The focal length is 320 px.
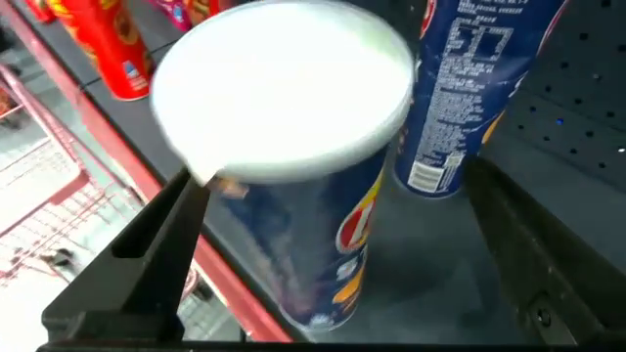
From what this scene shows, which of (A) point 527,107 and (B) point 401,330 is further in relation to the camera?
(A) point 527,107

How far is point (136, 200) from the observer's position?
137.0cm

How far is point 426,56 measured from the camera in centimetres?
19.5

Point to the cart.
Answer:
[39,196]

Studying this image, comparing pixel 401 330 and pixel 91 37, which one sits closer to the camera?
pixel 401 330

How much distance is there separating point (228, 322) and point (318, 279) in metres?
1.147

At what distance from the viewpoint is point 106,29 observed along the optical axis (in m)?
0.339

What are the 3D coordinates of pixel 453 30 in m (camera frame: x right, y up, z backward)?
(0.077, 0.078, -0.173)

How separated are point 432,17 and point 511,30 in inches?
1.58

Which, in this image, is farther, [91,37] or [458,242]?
[91,37]

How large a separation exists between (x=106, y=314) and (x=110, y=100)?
17.23 inches

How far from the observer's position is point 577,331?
2.56 inches

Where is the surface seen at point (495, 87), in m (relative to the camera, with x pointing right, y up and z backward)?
(0.110, 0.053, -0.191)

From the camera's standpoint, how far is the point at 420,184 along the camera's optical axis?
280 millimetres

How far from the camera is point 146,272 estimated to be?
0.235ft

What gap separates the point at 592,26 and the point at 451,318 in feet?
0.826

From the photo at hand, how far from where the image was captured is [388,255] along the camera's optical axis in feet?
0.861

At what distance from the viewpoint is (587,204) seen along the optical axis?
28.3cm
